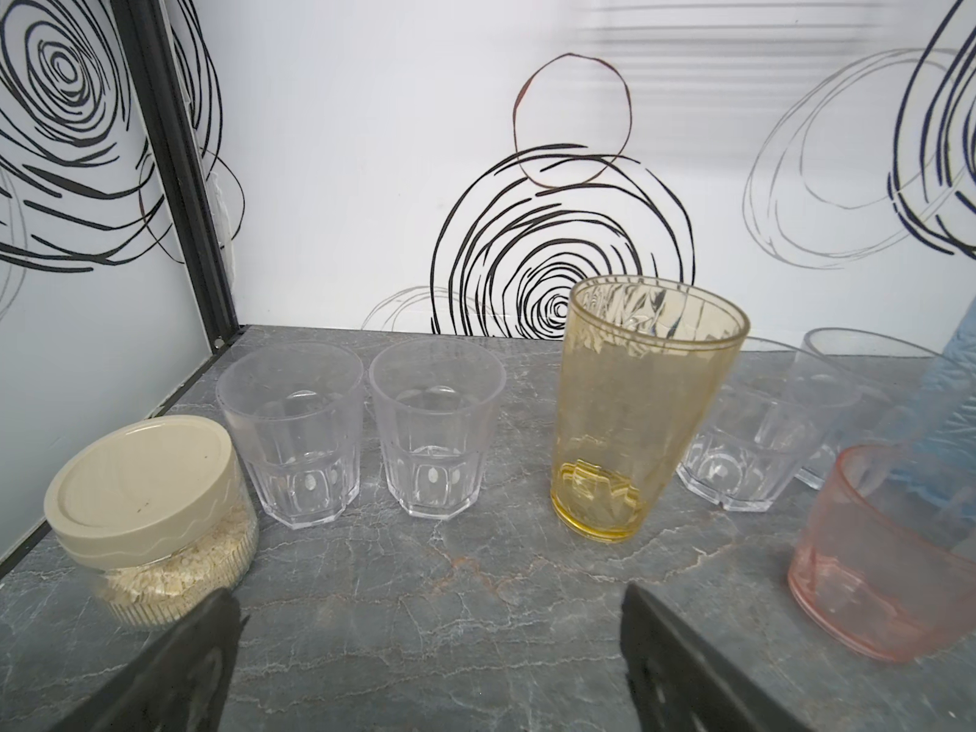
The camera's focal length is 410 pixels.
> Compared with panning right, does panning the camera left carry less or more chance of the amber tumbler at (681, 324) blocking the middle of the view?
less
> If you trim the photo inward from its right edge, which gets cut off first, the wide beige-lidded jar or the amber tumbler?
the amber tumbler
> Sharing only one half of the picture, right or left, which half would mostly show the wide beige-lidded jar?
left
